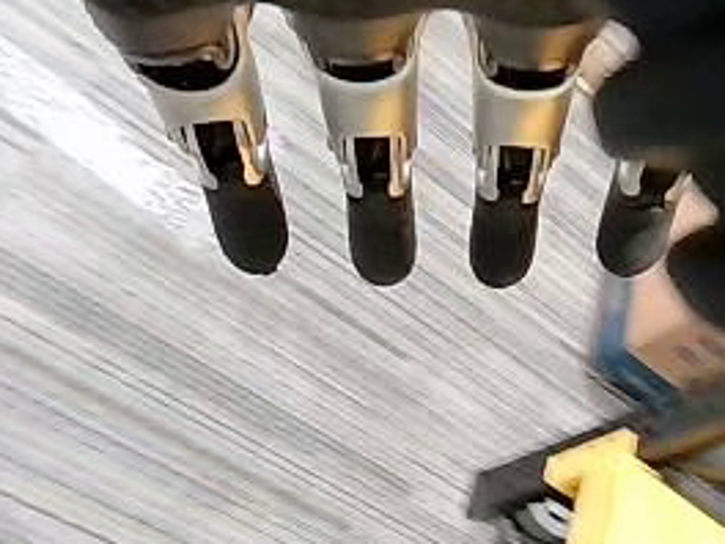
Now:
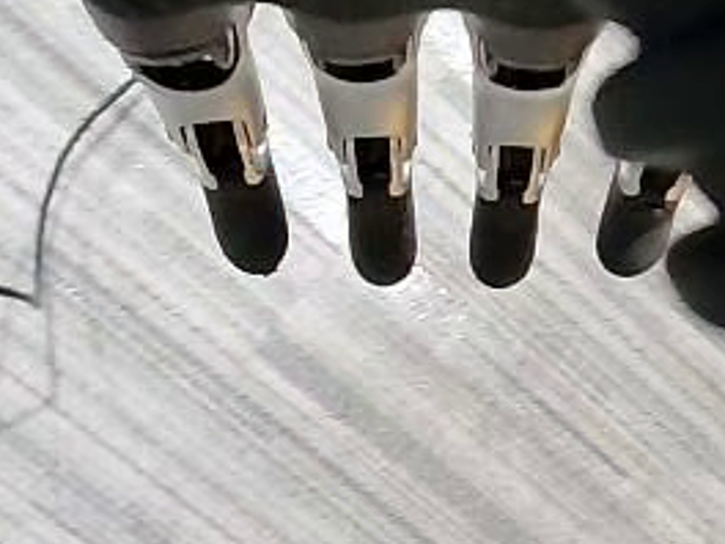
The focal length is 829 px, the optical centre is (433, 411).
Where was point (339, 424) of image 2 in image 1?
[78, 336]
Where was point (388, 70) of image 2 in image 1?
on the gripper
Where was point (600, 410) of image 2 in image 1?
[372, 293]
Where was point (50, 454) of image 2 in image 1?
out of view
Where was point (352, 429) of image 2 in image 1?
[96, 340]
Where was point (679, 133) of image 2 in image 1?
on the gripper
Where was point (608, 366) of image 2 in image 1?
hidden
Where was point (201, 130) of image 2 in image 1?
on the gripper
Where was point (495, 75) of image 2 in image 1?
on the gripper
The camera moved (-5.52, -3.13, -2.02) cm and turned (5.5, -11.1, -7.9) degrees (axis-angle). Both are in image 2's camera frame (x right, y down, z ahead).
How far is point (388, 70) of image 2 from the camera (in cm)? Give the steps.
In image 1: it moves with the camera, so can't triangulate
Depth ≈ 13.1 cm
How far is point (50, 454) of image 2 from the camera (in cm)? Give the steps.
In image 1: out of view, so can't triangulate
Depth ≈ 57.1 cm
